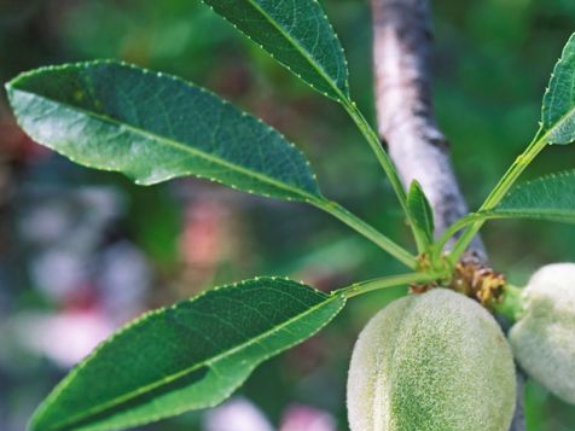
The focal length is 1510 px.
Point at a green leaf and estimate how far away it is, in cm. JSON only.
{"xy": [183, 357], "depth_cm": 19.4}
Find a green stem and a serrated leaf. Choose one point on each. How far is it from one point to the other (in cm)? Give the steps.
Green stem: at (385, 166), depth ≈ 21.5 cm
Serrated leaf: at (156, 129), depth ≈ 20.8 cm
Difference across the image ≈ 3.2 cm
Depth difference = 21.5 - 20.8 = 0.7 cm
Straight-line distance = √(difference across the image² + depth difference²) = √(3.2² + 0.7²) = 3.3 cm
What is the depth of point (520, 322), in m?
0.22
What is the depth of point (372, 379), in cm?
20.3
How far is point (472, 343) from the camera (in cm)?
19.9
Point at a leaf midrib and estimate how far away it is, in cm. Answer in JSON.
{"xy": [181, 146], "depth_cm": 20.9}
